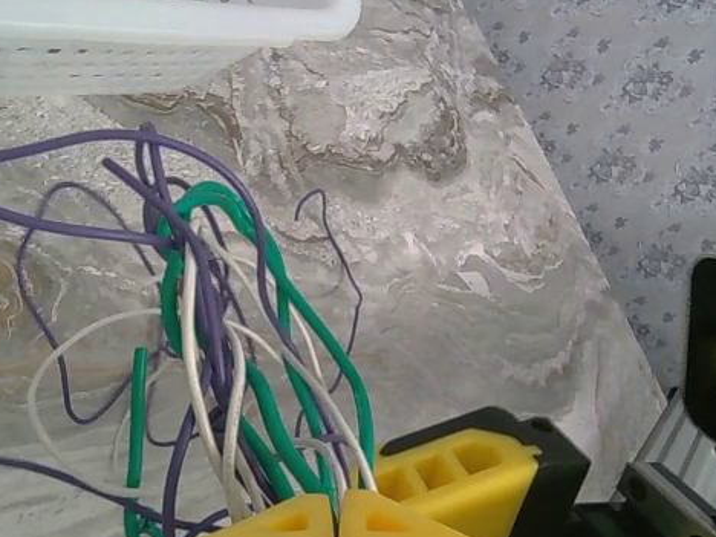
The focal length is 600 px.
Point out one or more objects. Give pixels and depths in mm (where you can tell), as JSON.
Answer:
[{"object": "marbled table", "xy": [487, 256], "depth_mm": 484}, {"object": "cables", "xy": [192, 303]}]

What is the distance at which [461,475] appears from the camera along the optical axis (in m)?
0.14

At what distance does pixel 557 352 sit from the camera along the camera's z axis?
19.71 inches

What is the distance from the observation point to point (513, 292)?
0.49 m

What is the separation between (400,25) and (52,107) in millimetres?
339

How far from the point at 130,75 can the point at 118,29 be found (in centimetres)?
9.3

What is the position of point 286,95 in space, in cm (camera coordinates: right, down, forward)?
(-4.6, -11.1, 39.1)

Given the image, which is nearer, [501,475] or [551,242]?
[501,475]

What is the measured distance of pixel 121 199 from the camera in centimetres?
27.9

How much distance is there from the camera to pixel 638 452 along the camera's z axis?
0.53 metres

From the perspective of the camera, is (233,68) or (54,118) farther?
(233,68)

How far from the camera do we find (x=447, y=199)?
474mm

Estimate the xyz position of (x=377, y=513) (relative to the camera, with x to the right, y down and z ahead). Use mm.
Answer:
(3, 34, 81)

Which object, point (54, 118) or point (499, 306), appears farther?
point (499, 306)

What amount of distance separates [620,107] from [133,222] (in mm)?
549

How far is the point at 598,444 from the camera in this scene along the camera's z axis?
492mm

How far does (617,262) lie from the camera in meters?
0.69

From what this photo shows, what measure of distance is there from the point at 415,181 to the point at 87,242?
25.8cm
